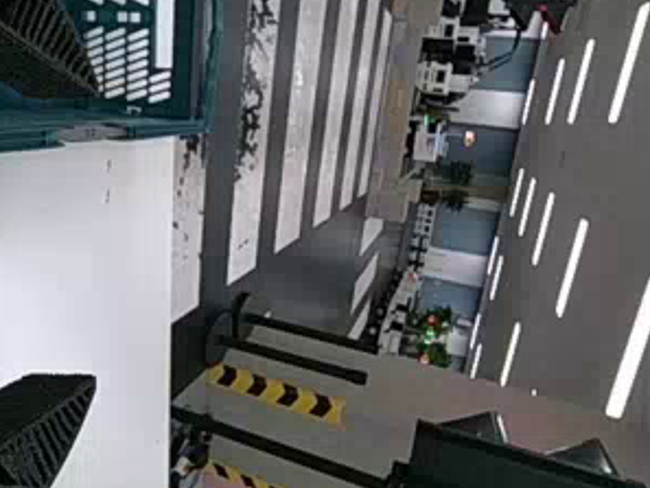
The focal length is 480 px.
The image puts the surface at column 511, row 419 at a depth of 2.7 meters.
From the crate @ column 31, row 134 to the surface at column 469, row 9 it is 10.1 meters.
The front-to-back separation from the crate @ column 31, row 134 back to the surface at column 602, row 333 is 4.4 meters.
